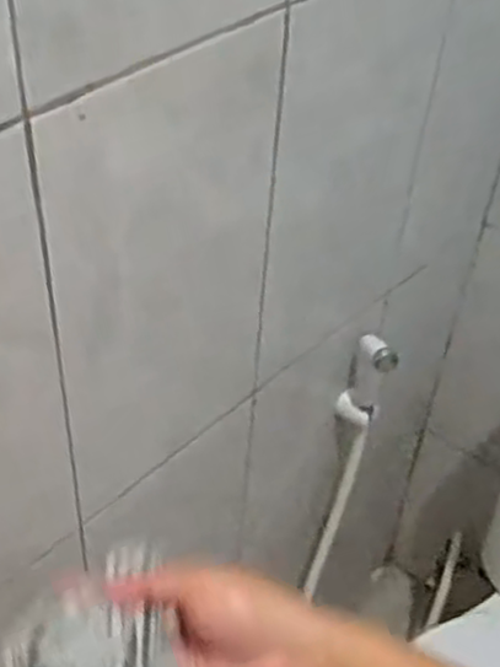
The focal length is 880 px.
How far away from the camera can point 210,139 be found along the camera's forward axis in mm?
699

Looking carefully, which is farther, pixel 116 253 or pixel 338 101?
pixel 338 101

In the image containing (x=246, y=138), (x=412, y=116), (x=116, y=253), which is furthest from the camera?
(x=412, y=116)

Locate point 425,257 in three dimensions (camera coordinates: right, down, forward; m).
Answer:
(0.260, -0.109, 1.357)

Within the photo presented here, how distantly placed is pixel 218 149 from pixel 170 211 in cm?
6.3

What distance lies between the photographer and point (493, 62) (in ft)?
3.714

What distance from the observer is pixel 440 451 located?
59.92 inches

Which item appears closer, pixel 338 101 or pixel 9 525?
pixel 9 525

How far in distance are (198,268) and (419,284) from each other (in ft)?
2.306

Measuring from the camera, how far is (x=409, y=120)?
36.83 inches

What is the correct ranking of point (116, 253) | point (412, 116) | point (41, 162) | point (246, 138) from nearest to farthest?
point (41, 162) → point (116, 253) → point (246, 138) → point (412, 116)

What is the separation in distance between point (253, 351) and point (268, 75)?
28.6 cm

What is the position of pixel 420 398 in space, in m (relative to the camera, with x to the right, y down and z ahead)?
(0.286, 0.114, 1.502)

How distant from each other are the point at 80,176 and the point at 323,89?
270mm

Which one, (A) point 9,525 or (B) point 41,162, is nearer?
(B) point 41,162

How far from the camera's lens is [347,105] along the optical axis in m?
0.824

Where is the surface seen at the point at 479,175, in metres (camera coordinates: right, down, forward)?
(0.302, -0.205, 1.225)

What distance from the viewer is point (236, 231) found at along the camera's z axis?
791mm

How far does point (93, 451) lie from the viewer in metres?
0.751

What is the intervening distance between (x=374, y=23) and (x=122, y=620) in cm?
57.9

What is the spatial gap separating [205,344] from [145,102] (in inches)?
10.56

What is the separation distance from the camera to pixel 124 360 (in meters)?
0.731

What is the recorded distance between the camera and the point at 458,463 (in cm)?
150.6
